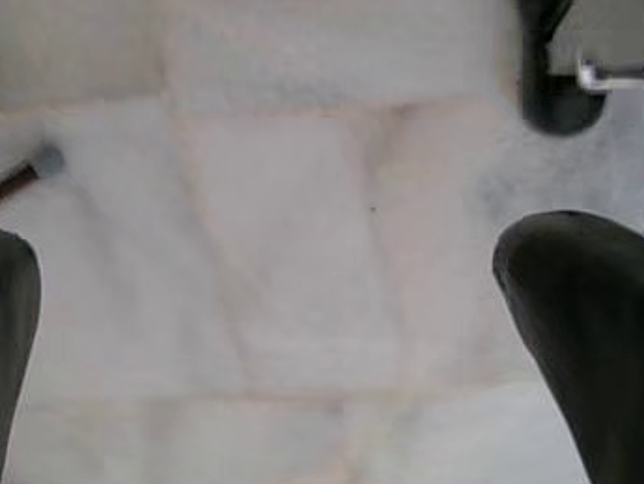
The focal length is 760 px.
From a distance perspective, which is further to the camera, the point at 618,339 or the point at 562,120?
the point at 562,120

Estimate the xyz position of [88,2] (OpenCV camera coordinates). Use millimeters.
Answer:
(-194, -200, 611)

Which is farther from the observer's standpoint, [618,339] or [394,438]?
[394,438]

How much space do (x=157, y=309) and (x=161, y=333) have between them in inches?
0.99

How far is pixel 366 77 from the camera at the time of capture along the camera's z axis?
0.608m

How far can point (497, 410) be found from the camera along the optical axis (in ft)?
2.270

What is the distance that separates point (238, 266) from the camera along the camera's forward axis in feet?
2.212

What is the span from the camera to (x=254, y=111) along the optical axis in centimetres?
62.6

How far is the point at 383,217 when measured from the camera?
2.112 ft

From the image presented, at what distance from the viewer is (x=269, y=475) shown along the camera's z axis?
0.755 meters

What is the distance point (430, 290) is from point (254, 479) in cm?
26.8

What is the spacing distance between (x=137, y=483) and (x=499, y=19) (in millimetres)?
561

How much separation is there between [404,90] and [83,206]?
30.1cm

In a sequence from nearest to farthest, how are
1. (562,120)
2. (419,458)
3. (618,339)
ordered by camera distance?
1. (618,339)
2. (562,120)
3. (419,458)

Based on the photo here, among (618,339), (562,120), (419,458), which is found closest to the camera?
(618,339)

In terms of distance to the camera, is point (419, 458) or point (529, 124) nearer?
point (529, 124)

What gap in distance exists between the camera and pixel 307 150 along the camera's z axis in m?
0.633

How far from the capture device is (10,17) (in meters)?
0.623

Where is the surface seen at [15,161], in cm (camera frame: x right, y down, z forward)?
(-28.0, -7.3, 66.7)

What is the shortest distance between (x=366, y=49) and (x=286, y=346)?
272 millimetres

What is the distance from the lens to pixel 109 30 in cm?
61.6

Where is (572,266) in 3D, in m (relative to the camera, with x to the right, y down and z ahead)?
(0.029, 0.003, 0.092)

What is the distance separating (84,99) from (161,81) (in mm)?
73
